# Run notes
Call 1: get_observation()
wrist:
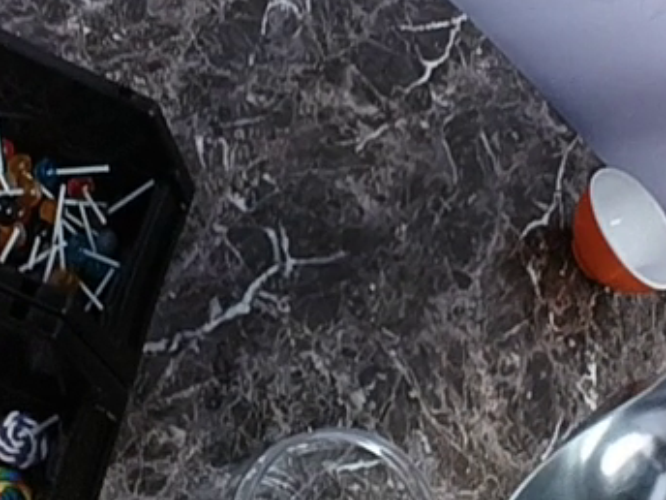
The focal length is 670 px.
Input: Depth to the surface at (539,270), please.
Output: 51.5 cm
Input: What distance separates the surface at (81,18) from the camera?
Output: 40.7 cm
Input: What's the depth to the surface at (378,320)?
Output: 41.2 cm
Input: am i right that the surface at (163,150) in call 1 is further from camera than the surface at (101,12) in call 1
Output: no
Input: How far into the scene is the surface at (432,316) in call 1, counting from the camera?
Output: 43.6 cm
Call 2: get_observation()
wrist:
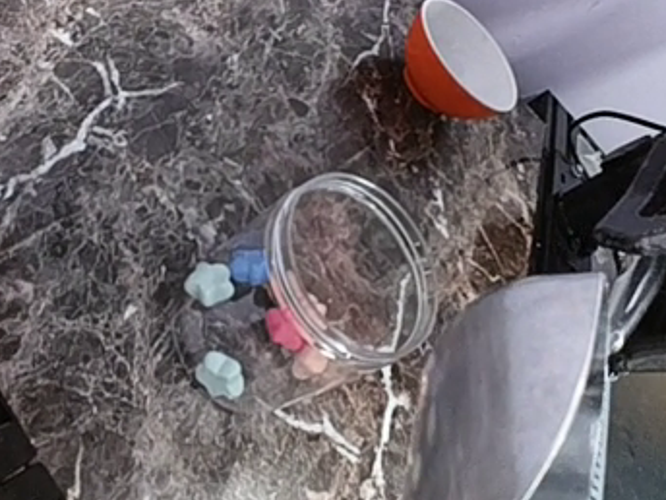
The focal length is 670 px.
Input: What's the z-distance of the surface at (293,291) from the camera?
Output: 27.1 cm
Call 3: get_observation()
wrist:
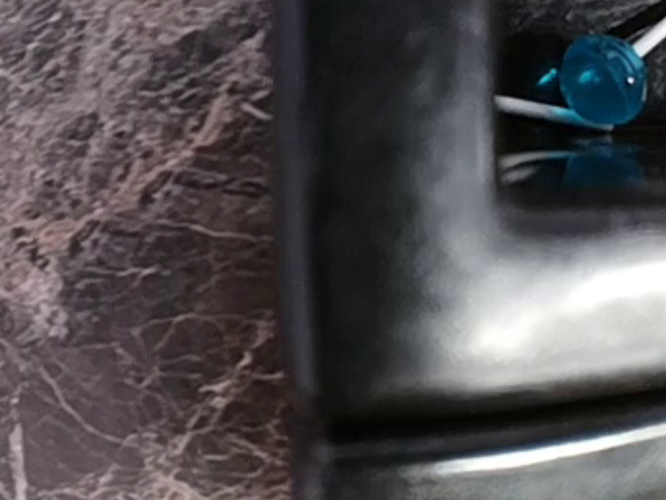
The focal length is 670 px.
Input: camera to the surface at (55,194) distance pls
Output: 14.0 cm
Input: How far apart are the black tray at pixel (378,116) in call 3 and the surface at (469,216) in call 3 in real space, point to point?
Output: 0.8 cm
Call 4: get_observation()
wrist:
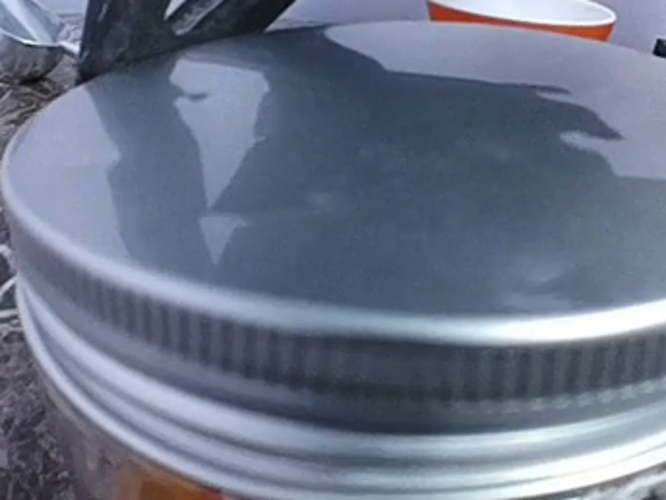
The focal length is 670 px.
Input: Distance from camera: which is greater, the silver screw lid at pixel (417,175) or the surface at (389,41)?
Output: the surface at (389,41)
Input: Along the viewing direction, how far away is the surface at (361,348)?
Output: 3.8 cm
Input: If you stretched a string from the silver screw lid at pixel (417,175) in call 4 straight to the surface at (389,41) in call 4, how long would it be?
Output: 4.4 cm
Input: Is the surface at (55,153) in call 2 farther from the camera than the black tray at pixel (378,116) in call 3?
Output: yes
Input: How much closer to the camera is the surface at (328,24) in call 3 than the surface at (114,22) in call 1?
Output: 38.1 cm
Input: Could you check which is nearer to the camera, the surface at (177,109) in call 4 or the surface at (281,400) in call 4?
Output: the surface at (281,400) in call 4
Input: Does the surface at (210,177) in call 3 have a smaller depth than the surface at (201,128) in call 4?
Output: no
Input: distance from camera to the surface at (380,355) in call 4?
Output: 3.8 cm
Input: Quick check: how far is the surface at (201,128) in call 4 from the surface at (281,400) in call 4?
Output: 3.2 cm
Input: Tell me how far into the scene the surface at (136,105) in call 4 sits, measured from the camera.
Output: 6.9 cm
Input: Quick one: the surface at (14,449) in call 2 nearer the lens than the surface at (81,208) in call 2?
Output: yes
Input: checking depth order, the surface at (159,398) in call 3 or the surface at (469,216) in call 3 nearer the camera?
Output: the surface at (469,216) in call 3
